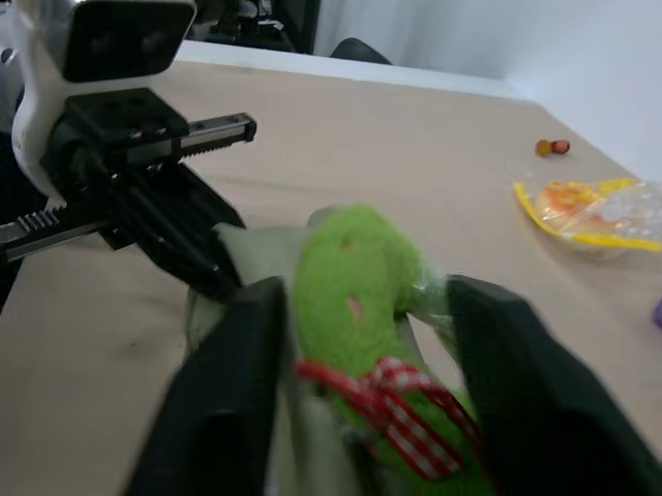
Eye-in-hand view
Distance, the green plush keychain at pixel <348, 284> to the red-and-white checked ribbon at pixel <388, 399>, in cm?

2.9cm

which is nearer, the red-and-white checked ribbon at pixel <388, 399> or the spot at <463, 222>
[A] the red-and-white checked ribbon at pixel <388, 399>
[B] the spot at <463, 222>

A

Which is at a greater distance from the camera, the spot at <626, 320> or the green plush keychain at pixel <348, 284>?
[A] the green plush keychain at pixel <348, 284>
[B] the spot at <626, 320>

B

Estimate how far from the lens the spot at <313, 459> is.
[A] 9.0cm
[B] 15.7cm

A

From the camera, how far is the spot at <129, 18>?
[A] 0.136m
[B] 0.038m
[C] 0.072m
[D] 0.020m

A

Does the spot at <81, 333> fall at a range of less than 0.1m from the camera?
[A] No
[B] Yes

A

